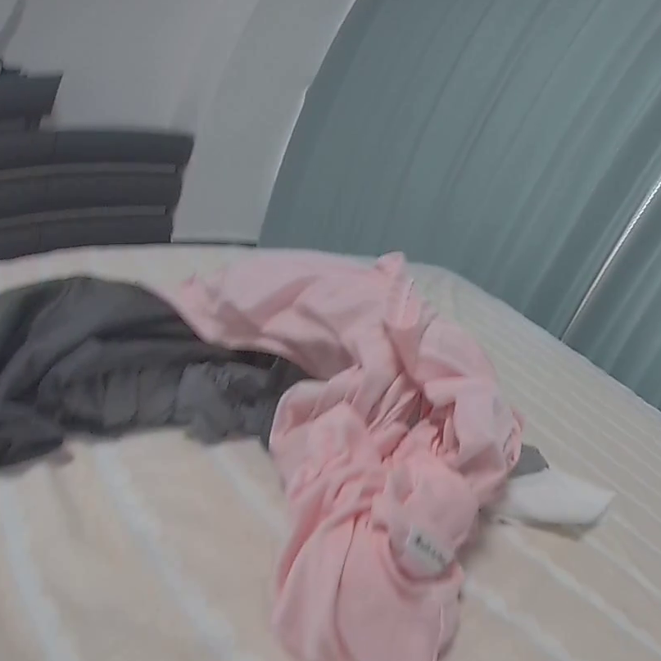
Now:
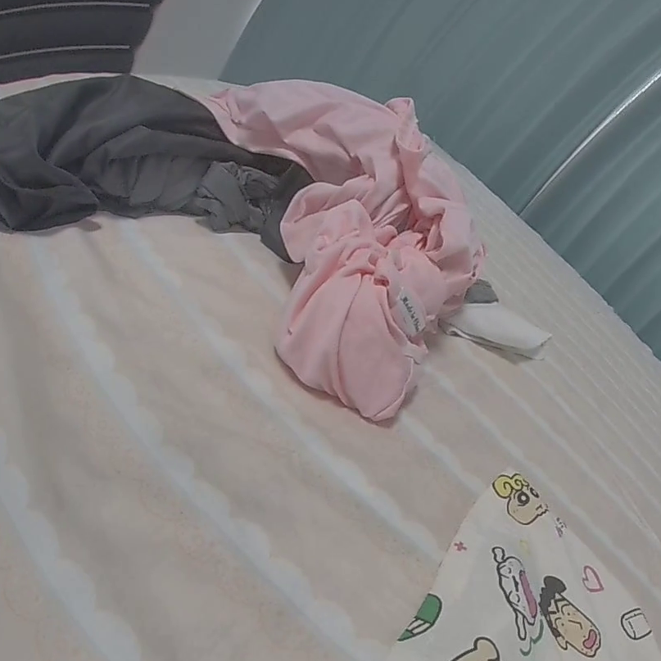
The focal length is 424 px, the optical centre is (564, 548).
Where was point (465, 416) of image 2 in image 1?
[521, 645]
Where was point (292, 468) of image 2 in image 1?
out of view
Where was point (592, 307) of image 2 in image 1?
[653, 425]
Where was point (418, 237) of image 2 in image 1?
[434, 431]
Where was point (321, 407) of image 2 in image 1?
out of view
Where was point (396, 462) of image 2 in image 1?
out of view
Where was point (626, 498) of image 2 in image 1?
out of view
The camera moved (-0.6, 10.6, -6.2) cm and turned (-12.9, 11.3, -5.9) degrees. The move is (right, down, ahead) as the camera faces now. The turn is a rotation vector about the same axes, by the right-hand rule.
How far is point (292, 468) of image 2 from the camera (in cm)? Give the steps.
In image 1: out of view, so can't triangulate
Depth ≈ 20.7 cm
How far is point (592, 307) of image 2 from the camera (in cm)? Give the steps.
In image 1: (653, 425)
Lens distortion: too large to triangulate
Depth ≈ 90.2 cm
